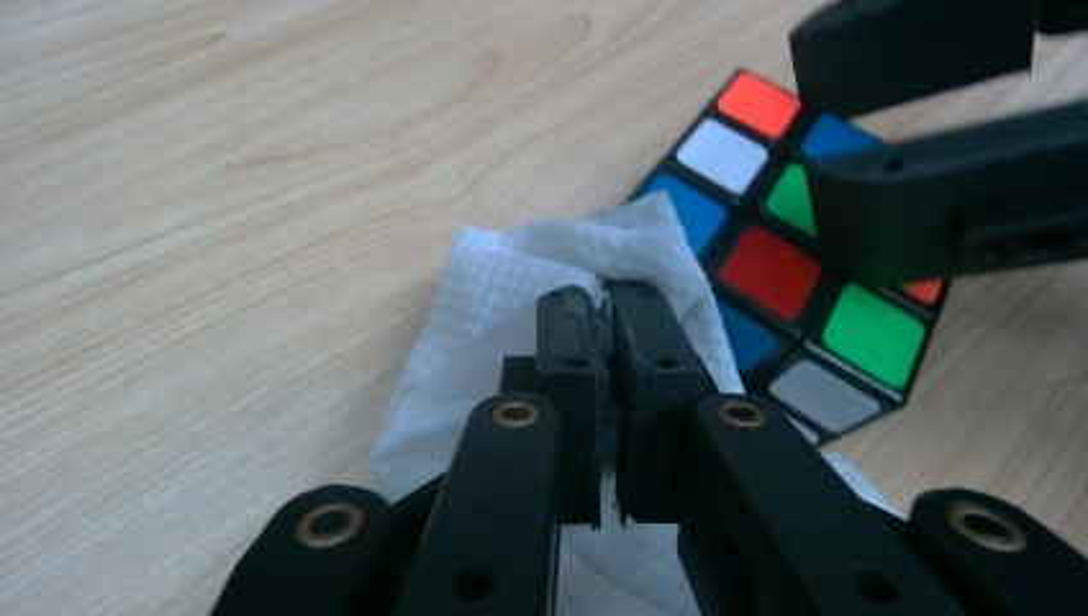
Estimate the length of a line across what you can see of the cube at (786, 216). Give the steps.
Physical size ≈ 6.9 cm
Opposite edges: (719, 92), (891, 410)
Size in the image = √((891 - 719)² + (410 - 92)²) = 362 px
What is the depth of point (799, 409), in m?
0.10
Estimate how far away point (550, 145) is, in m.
0.18
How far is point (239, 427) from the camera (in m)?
0.13
